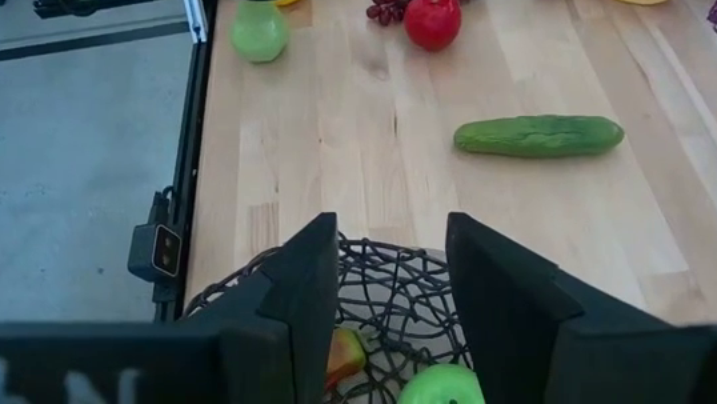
In camera coordinates, the green apple has a depth of 299 millimetres.
Measured along its longest side, the cucumber is about 165 millimetres.
In this image, the depth of the cucumber is roughly 435 millimetres.
Side to side, the width of the cucumber is about 41 millimetres.
